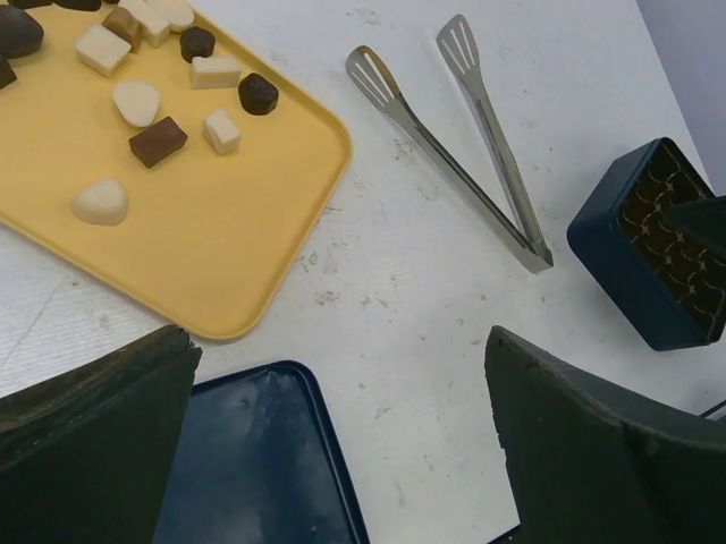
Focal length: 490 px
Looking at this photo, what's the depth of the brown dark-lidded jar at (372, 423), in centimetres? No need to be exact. not in this picture
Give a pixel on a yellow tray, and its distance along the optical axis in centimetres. (213, 238), 36 centimetres
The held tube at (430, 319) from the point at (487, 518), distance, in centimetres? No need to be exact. held tube not found
